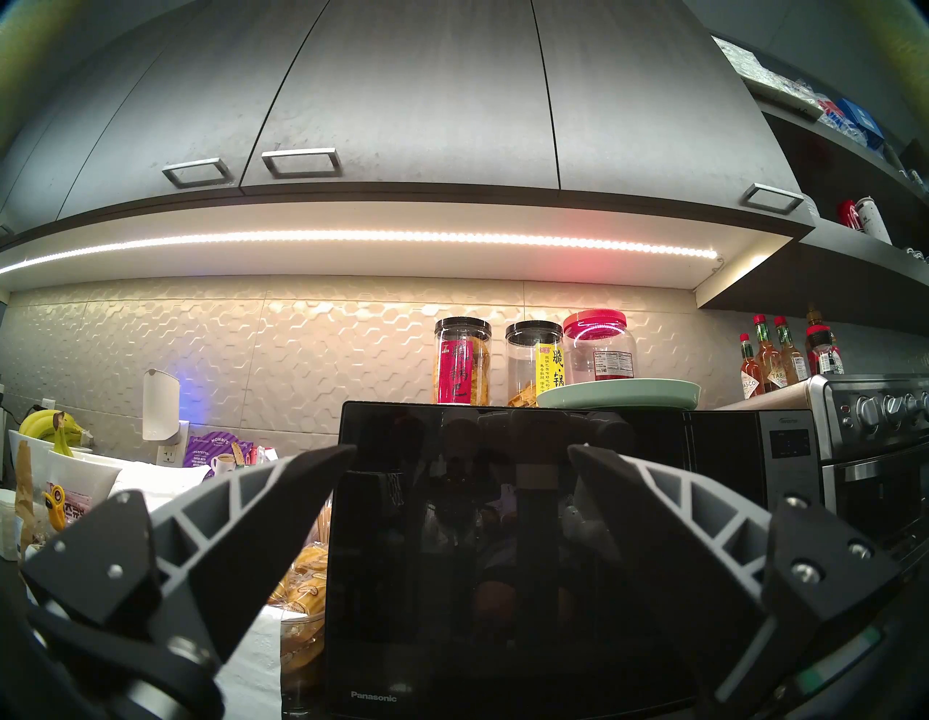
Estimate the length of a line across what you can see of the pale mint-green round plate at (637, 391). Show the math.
Real size ≈ 15.9 cm
Edges: (540, 393), (699, 394)
Size in the image = √((699 - 540)² + (394 - 393)²) = 159 px
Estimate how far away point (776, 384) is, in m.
0.561
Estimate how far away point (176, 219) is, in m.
0.552
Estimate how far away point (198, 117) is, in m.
0.514
